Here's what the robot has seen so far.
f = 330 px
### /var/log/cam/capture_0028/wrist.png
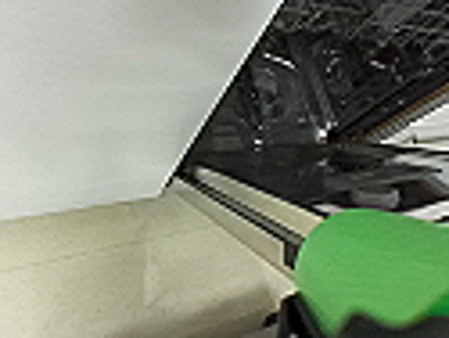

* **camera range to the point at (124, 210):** 96.1 centimetres
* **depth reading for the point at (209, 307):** 93.6 centimetres
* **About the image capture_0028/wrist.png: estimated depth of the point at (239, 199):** 53.0 centimetres
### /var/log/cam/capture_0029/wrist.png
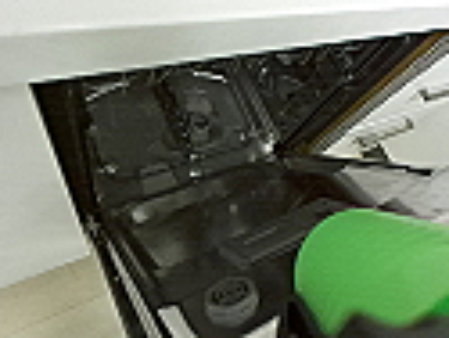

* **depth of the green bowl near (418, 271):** 13.0 centimetres
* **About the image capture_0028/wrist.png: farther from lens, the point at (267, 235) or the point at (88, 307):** the point at (88, 307)
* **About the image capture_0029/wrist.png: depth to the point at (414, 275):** 13.0 centimetres
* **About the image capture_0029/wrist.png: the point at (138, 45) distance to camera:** 19.1 centimetres
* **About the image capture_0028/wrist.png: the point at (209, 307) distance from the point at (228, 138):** 48.6 centimetres
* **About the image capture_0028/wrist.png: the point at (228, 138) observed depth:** 94.4 centimetres
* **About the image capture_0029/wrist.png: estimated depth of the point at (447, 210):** 39.4 centimetres
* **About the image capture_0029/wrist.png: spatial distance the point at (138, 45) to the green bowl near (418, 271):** 18.3 centimetres
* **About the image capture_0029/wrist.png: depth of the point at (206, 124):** 101.7 centimetres
